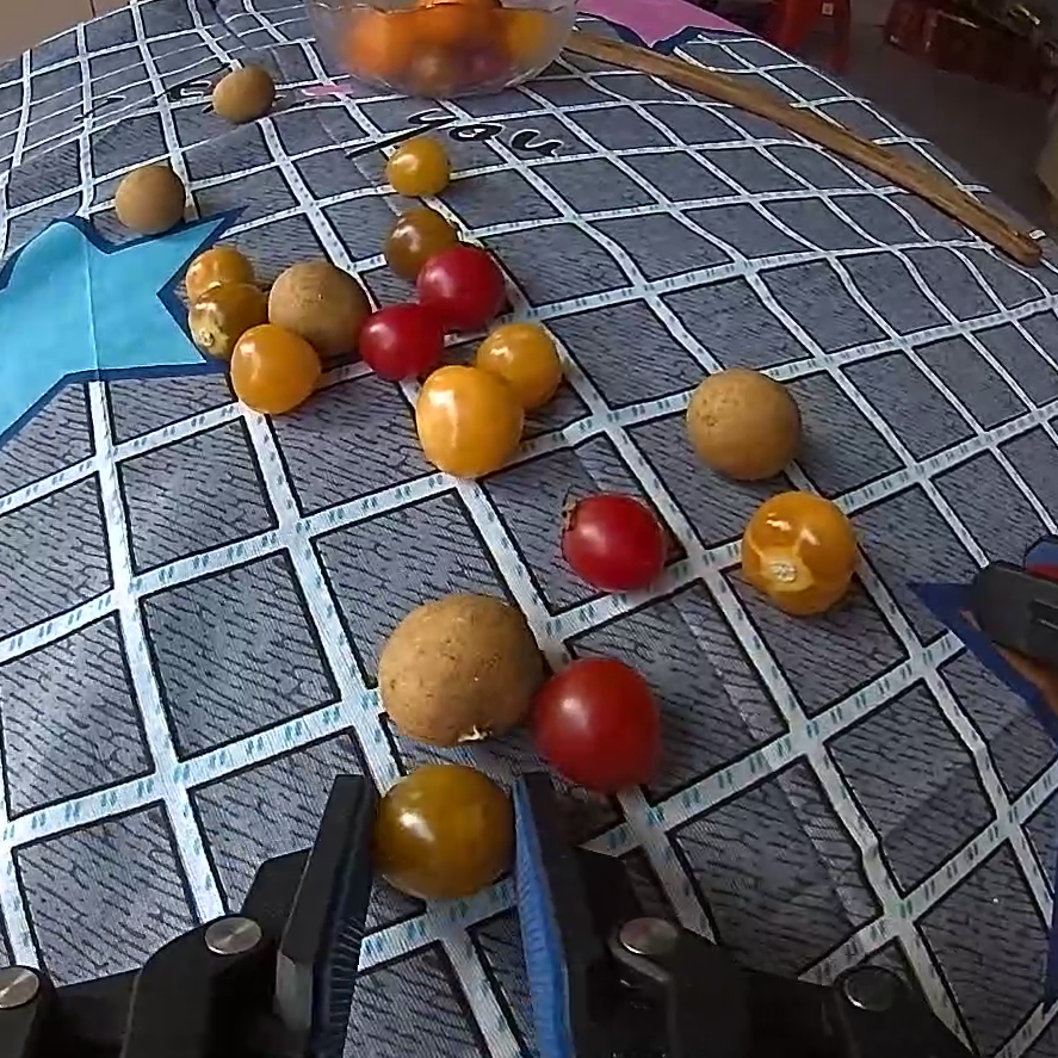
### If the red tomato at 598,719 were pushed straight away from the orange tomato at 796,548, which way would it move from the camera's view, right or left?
Left.

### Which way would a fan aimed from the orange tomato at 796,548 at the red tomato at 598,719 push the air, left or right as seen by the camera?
Left.

